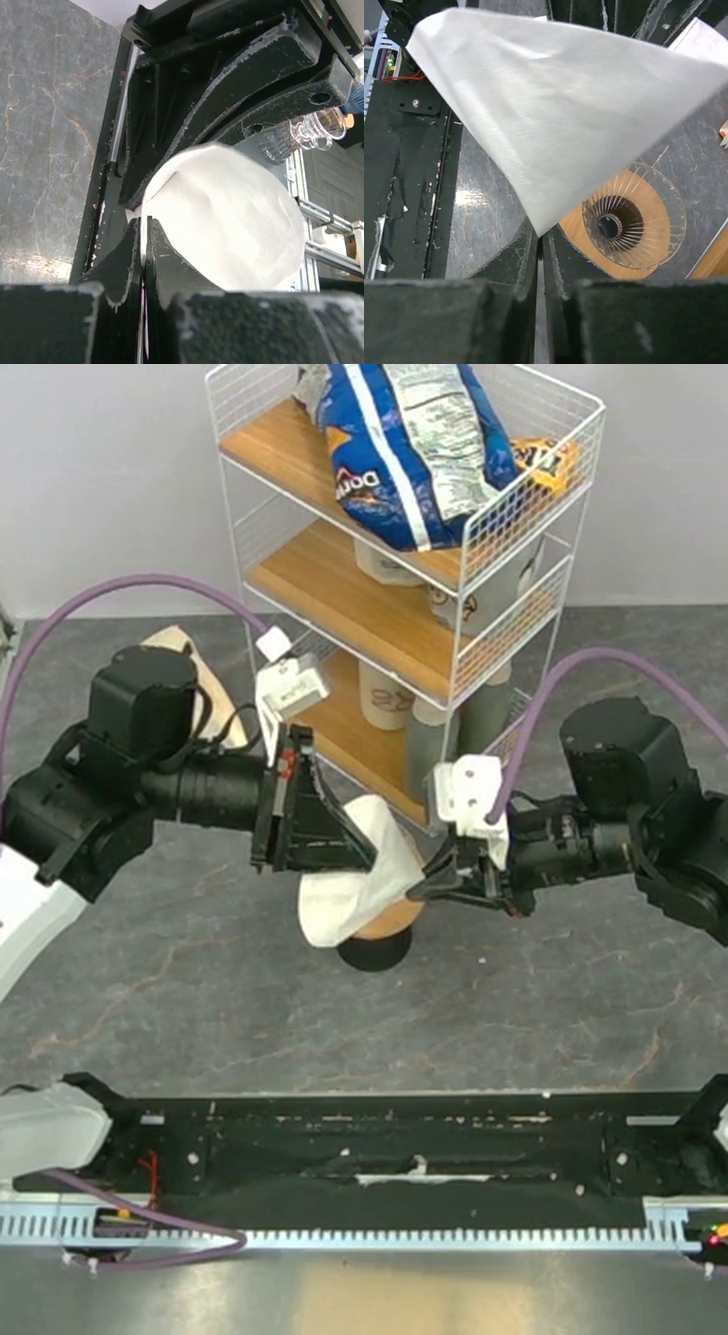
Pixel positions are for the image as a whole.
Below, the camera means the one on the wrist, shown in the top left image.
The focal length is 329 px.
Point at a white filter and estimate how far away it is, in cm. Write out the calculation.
Pixel: (224, 220)
Endpoints: (165, 164), (296, 272)
Span in pixels = √((296 - 165)² + (272 - 164)²) = 170 px
Physical span ≈ 7.5 cm
Depth = focal length × physical span / span in pixels = 329 × 7.5 / 170 = 14.5 cm
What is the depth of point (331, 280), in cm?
88.4
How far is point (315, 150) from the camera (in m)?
2.770
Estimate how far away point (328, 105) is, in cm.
14.2
